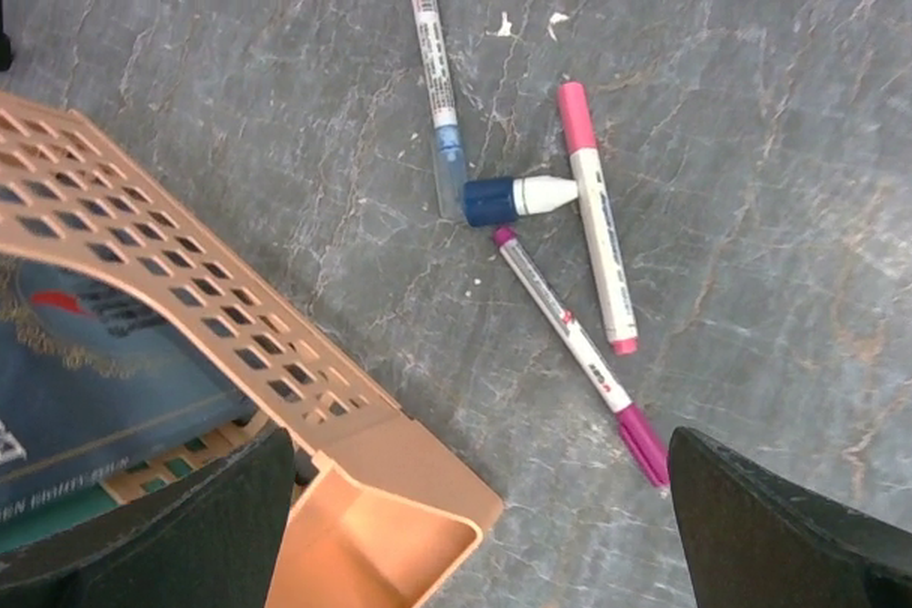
(1) The dark book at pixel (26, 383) is where the pink marker at pixel (573, 105) has to end up. Which way does it move, left or right?
1: left
2: right
Solution: 1
(2) Name the horizontal side of the magenta-capped marker at pixel (644, 443), as seen in the picture, where the gripper is.
1: right
2: left
Solution: 2
(3) in the photo, does the dark book have to go down or up to get to the pink marker at pixel (573, 105)?
1: down
2: up
Solution: 2
(4) If the pink marker at pixel (573, 105) were slid to the magenta-capped marker at pixel (644, 443), which way would it move in the image, down or up?
1: down
2: up
Solution: 1
